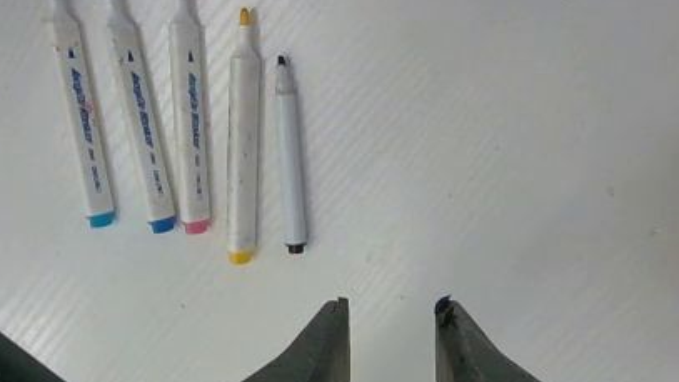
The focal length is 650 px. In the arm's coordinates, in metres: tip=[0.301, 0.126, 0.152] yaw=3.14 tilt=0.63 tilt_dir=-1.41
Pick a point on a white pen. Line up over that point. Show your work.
White pen: pixel (130, 82)
Where the gripper would land: (432, 188)
Error right in the picture ≈ -0.131 m
Error up in the picture ≈ 0.046 m
Picture right, in the arm's axes = (cos(yaw), sin(yaw)) = (cos(3.14), sin(3.14)) = (-1.000, 0.002)
Picture up, in the arm's axes = (-sin(yaw), cos(yaw)) = (-0.002, -1.000)
Move = error right * picture right + error up * picture up = -0.131 * (-1.000, 0.002) + 0.046 * (-0.002, -1.000) = (0.131, -0.046) m
Target = tip + move = (0.301, 0.126) + (0.131, -0.046) = (0.432, 0.080) m
Distance to move = sqrt(0.131^2 + (-0.046)^2) = 0.139 m
Lined up to begin with (within 0.02 m)? 0.139 >= 0.02, so no
